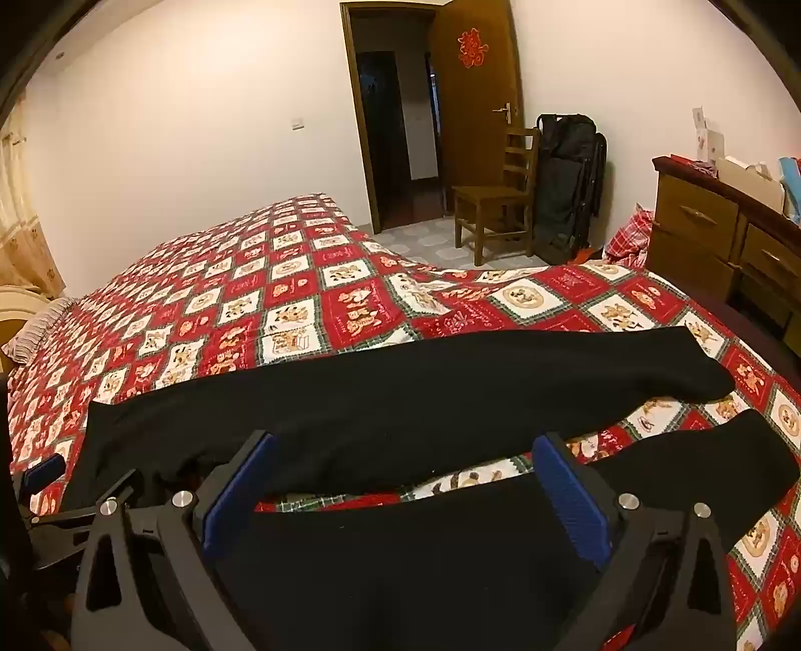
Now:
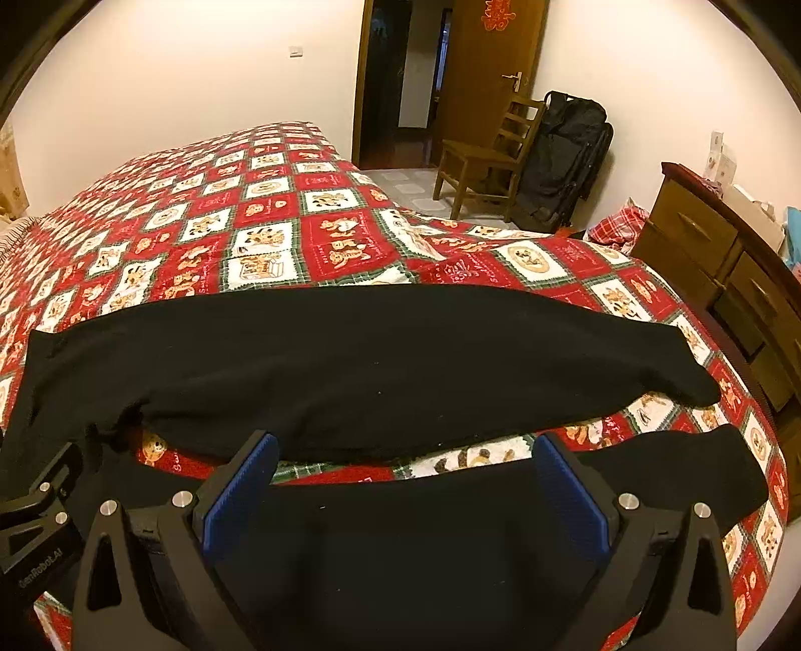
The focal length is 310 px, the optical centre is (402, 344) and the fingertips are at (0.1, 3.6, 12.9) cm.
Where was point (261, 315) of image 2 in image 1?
[291, 382]
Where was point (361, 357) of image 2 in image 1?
[373, 408]
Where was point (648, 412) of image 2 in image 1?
[651, 418]
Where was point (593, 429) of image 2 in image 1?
[587, 444]
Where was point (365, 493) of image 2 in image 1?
[378, 513]
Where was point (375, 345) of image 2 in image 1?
[384, 397]
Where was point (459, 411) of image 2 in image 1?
[452, 443]
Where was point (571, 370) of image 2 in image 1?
[562, 393]
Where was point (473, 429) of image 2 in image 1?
[464, 456]
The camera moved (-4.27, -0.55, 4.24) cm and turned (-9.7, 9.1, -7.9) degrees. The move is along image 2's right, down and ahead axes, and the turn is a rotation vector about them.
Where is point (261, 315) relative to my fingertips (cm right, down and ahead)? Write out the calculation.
In image 1: (291, 382)
Lens distortion: too large to triangulate
Estimated depth ≈ 24.5 cm
Right of the camera ≈ -12.1 cm
Down from the camera ≈ -2.5 cm
From the fingertips = (right, down, depth) - fingertips = (-12.1, -2.5, 24.5) - (0.1, 3.6, 12.9) = (-12.2, -6.1, 11.6) cm
Between the fingers? no
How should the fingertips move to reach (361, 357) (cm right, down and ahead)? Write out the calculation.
In image 1: (373, 408)
Lens distortion: small
Corrected for the turn = (373, 408) rotated by (9.7, -9.1, 7.9) degrees = (318, 348)
Disparity in x = 318 - 361 = -43 px
Pixels from centre = 318 - 402 = -84 px
Depth = (focal length × move right - pixels from centre × move ahead) / disparity = (310 × (-4.27) - (-84) × 4.24) / (-43) = (-1323.7 - (-356.16)) / (-43) = -967.54 / (-43) = 22.5 cm
Right of the camera = (x - centre x) × depth / focal length = (361 - 402) × 22.5 / 310 = -3.0 cm
Down from the camera = (y - centre y) × depth / focal length = (357 - 344) × 22.5 / 310 = 0.9 cm
From the fingertips = (right, down, depth) - fingertips = (-3.0, 0.9, 22.5) - (0.1, 3.6, 12.9) = (-3.1, -2.7, 9.6) cm
Between the fingers? no
